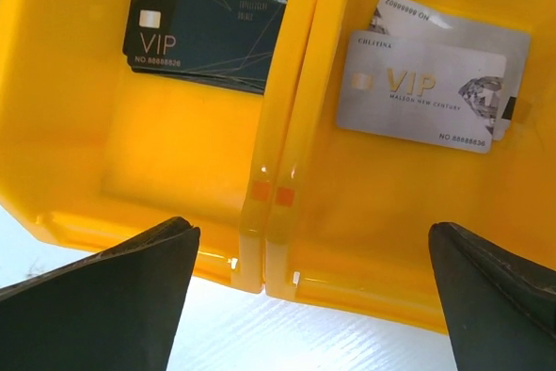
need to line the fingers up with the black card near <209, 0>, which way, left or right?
left
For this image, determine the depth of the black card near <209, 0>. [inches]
8.5in
